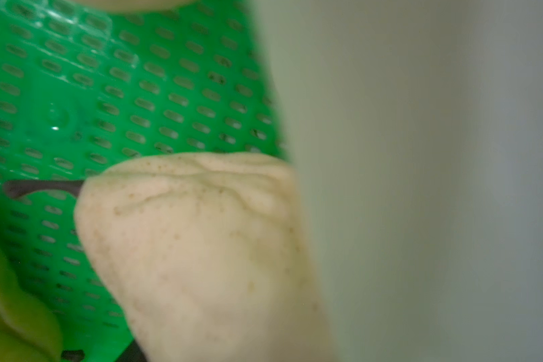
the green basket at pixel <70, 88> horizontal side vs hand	left
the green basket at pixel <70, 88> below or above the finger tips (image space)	above
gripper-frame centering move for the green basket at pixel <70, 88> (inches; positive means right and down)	-3, -3
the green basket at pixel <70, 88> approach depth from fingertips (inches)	1
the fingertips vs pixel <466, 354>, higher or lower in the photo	higher
